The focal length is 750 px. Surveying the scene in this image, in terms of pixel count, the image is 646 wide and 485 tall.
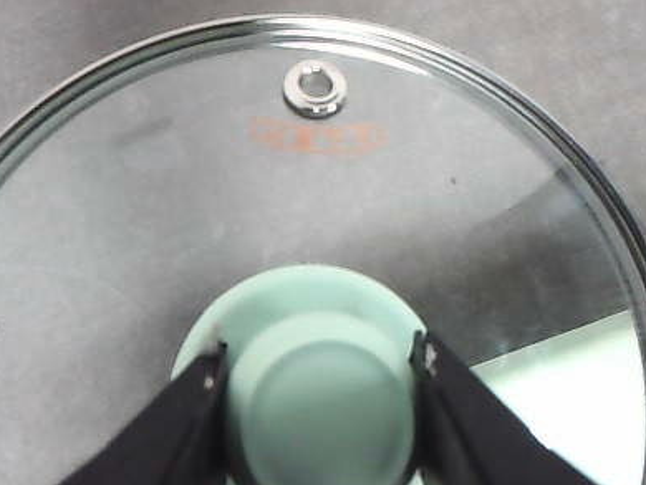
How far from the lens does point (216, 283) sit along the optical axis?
359 mm

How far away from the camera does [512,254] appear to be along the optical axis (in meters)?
0.364

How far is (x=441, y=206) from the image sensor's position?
1.208ft

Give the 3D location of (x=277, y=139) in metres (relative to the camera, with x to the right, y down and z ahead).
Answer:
(-0.010, -0.023, 0.170)

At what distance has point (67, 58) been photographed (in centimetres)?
37.3

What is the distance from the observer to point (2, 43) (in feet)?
1.219

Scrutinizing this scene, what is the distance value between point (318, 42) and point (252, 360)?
76 mm

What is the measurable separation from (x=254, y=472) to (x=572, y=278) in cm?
28.5

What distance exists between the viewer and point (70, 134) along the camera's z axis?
0.152 meters

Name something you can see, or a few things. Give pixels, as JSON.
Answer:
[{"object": "glass lid", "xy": [113, 234]}]

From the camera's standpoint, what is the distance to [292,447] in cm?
10.3

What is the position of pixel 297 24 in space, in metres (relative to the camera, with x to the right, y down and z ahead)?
(-0.005, -0.045, 0.151)

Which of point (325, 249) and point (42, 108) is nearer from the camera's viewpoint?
point (42, 108)

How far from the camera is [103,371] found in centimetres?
35.3

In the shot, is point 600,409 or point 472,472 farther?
point 600,409

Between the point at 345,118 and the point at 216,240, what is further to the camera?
the point at 216,240

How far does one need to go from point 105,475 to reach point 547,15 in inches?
14.79

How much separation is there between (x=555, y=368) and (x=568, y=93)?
7.60 inches
